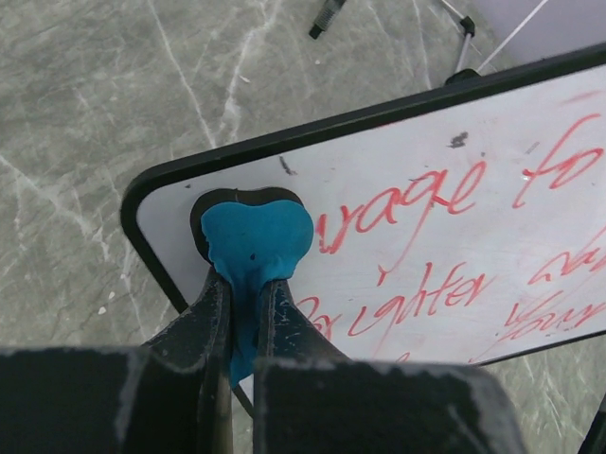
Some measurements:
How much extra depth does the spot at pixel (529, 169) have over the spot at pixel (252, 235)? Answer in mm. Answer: About 34 mm.
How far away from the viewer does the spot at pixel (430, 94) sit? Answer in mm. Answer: About 127 mm.
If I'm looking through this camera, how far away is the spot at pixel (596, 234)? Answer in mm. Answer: About 198 mm.
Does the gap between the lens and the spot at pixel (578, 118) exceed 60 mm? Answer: Yes.
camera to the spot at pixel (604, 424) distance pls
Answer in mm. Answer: About 420 mm.
